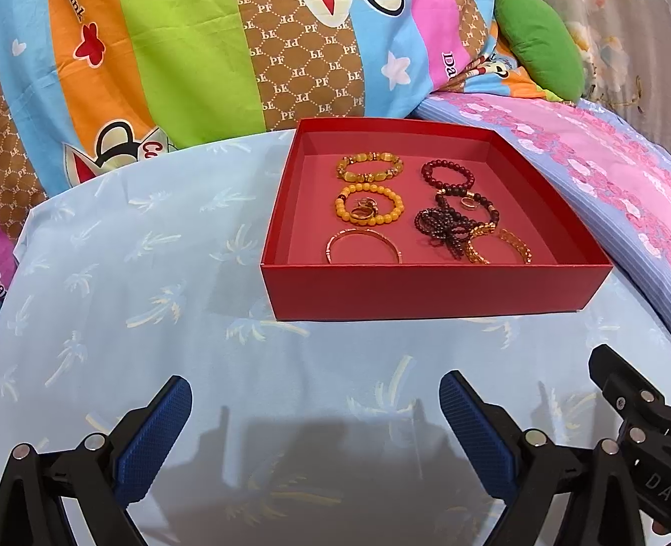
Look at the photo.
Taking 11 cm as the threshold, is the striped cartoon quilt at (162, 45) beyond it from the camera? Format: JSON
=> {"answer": true}
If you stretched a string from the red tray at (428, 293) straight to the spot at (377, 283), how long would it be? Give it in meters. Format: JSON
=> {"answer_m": 0.032}
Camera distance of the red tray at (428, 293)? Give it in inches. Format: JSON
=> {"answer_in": 6.7}
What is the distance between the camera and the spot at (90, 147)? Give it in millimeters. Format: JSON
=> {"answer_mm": 296}
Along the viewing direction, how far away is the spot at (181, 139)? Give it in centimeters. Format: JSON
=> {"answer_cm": 34.2}
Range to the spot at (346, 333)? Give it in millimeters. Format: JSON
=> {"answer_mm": 185}
